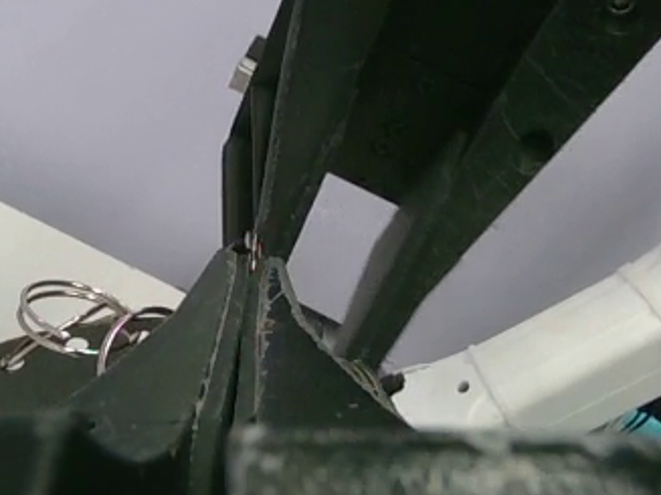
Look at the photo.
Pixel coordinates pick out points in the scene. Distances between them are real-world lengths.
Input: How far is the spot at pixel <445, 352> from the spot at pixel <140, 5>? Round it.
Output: 0.41 metres
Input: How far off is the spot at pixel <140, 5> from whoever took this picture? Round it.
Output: 0.62 metres
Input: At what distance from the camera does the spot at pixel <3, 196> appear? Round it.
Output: 0.71 metres
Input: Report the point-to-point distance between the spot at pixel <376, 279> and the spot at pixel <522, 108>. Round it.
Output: 0.05 metres
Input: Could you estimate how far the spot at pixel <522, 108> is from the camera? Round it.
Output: 0.17 metres
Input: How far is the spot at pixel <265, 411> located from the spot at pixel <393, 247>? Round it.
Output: 0.10 metres
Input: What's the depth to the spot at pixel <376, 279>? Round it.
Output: 0.18 metres
